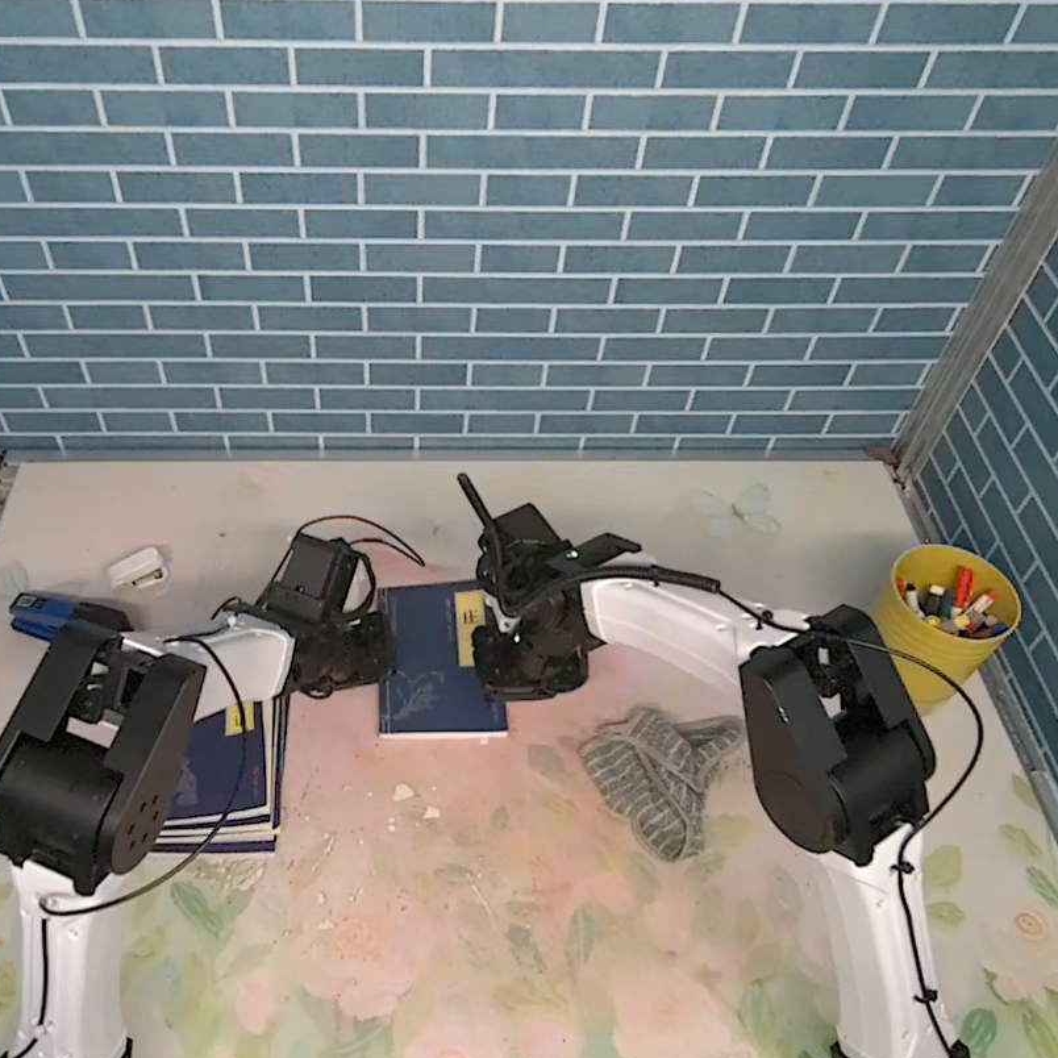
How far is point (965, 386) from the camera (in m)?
1.161
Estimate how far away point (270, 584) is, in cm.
84.9
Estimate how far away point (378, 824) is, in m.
0.923
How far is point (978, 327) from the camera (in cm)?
109.9
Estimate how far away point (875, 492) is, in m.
1.226
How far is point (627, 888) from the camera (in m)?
0.887
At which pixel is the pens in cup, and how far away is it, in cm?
(956, 609), 96.0 cm
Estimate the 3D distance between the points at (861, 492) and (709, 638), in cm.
71.7
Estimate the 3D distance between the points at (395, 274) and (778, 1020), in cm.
81.5
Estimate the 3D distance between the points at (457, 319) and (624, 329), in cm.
19.5
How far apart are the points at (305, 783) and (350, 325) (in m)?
0.516
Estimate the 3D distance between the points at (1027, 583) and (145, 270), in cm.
102.0
